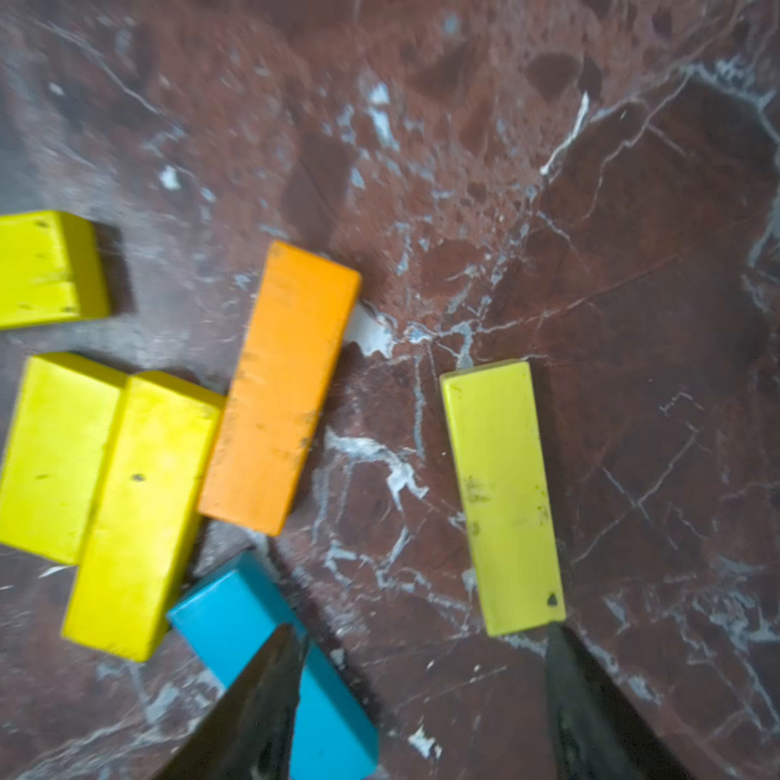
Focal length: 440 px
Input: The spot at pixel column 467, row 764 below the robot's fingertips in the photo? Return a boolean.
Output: true
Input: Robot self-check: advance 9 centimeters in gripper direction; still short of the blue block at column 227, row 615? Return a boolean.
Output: false
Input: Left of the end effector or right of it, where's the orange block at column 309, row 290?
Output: left
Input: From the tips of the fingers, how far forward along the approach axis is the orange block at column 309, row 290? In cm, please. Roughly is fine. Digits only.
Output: 7
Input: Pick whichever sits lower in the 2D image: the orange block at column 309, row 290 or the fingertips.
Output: the fingertips
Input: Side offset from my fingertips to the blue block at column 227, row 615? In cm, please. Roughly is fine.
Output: left: 7
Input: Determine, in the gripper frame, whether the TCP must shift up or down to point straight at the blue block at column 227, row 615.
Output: down
